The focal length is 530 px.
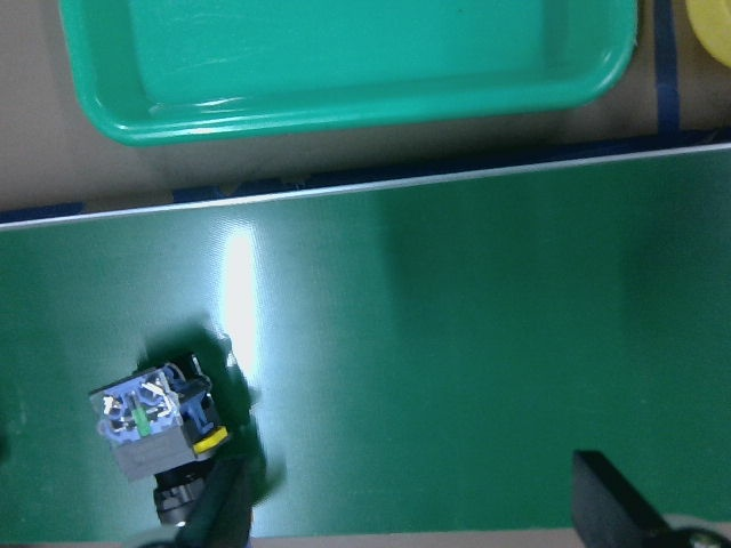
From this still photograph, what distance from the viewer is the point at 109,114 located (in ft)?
0.813

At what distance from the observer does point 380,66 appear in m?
0.253

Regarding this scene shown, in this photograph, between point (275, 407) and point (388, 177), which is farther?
point (388, 177)

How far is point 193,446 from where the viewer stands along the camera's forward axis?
0.673 ft

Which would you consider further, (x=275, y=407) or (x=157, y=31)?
(x=157, y=31)

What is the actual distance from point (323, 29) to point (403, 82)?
0.046 meters

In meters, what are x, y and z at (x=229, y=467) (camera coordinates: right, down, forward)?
(-0.037, 0.051, 0.136)

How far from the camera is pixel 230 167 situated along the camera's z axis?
0.272 m

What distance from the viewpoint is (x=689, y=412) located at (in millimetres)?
207

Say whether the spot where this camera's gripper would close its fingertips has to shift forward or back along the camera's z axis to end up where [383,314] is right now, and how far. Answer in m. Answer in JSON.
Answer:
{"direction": "forward", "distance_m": 0.052}

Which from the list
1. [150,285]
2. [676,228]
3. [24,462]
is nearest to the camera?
[676,228]

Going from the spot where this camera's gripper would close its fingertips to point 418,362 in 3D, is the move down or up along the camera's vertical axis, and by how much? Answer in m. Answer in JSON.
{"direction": "up", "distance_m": 0.023}

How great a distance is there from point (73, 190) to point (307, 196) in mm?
158

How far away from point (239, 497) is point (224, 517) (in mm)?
14

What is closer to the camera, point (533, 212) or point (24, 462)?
point (533, 212)

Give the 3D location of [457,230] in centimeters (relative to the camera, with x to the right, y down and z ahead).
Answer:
(3.2, -1.5, 20.1)

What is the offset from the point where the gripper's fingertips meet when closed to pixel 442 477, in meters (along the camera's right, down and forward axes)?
(0.019, 0.028, 0.064)

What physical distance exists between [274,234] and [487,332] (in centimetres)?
9.3

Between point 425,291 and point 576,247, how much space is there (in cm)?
5.9

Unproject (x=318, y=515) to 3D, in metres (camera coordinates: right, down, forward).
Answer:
(-0.024, 0.108, 0.232)

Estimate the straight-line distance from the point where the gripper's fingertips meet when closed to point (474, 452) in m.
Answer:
0.070

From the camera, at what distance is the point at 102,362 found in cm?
22.8

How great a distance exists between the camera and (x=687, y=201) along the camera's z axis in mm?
191

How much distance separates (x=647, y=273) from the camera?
198 mm

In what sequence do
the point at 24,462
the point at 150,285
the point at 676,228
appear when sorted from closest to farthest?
the point at 676,228, the point at 150,285, the point at 24,462

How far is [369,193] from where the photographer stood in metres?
0.201

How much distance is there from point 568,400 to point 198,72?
0.228 m
